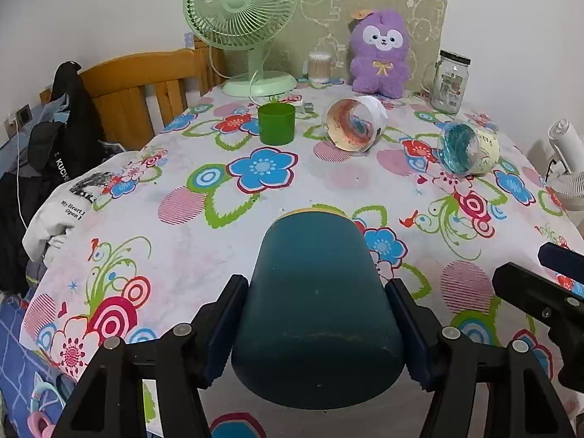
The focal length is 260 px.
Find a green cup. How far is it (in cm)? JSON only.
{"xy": [273, 123], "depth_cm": 31.6}
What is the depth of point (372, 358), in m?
0.07
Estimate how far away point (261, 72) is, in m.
0.51
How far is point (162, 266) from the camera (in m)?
0.19
